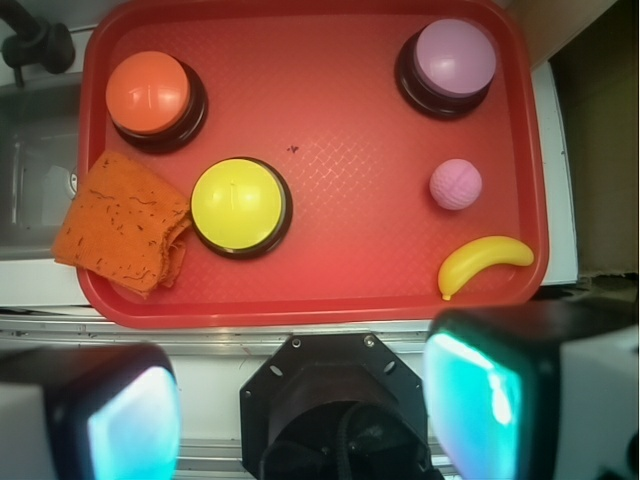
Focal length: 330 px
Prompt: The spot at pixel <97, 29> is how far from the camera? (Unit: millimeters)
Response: In this image, the depth of the spot at pixel <97, 29> is roughly 293 mm.

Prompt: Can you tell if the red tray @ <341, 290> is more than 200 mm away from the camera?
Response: yep

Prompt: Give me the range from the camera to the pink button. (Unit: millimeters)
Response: The distance between the lens and the pink button is 270 mm.

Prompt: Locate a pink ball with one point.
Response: <454, 185>

